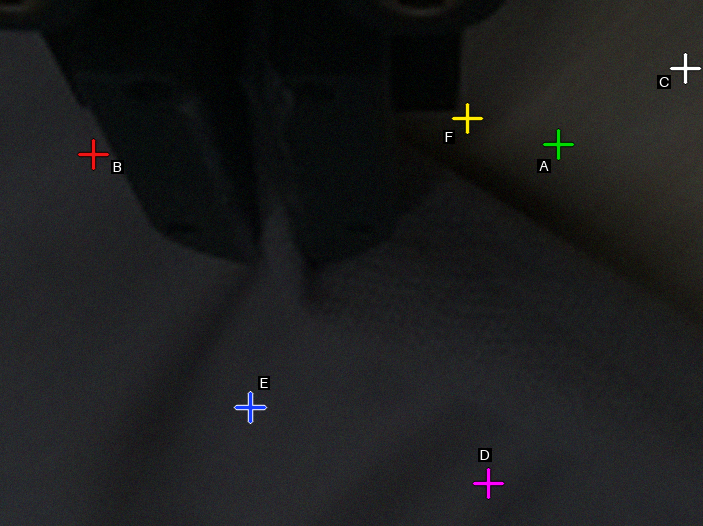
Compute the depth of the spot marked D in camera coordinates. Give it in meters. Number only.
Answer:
0.128
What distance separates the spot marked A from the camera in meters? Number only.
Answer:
0.114
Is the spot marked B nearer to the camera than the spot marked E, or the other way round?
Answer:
spot marked B
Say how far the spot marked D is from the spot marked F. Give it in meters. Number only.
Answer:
0.048
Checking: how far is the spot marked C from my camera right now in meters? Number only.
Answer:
0.111
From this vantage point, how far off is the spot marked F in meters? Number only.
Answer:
0.101
